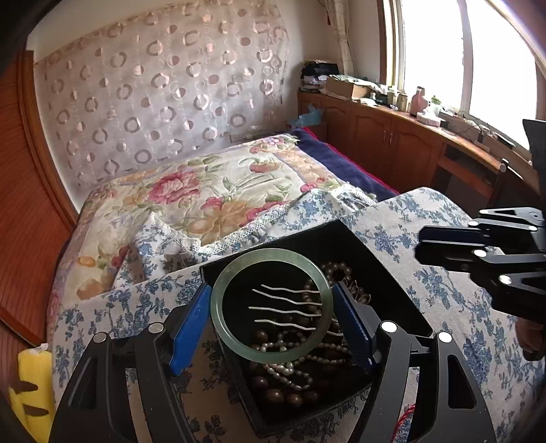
> The bed near 218,191 — depth?
[A] 86.3 cm
[B] 195.9 cm
[C] 130.1 cm
[A]
> What's the depth of the sheer curtain near 164,89 in this frame?
[A] 59.4 cm
[B] 127.0 cm
[C] 271.3 cm
[B]
> What distance separates the bed near 218,191 from the spot at 255,133?
[A] 128.8 cm
[B] 577.6 cm
[C] 272.7 cm
[A]
> Any idea how far the spot at 277,314 is from the sheer curtain near 164,89?
[A] 304.5 cm
[B] 190.5 cm
[B]
> How far does the spot at 154,384 sit from the spot at 122,115?
[A] 342.2 cm
[B] 198.3 cm
[C] 115.0 cm
[B]
> Could you check if the spot at 277,314 is closer to the camera than 35 cm?
[A] Yes
[B] No
[A]
> distance from camera to the spot at 154,384?
[A] 1.6 cm
[B] 4.4 cm
[C] 2.6 cm
[D] 7.2 cm
[B]
> Okay, how far behind the spot at 280,213 does the spot at 122,115 sit?
[A] 94.3 cm
[B] 31.9 cm
[C] 162.1 cm
[D] 54.8 cm
[D]
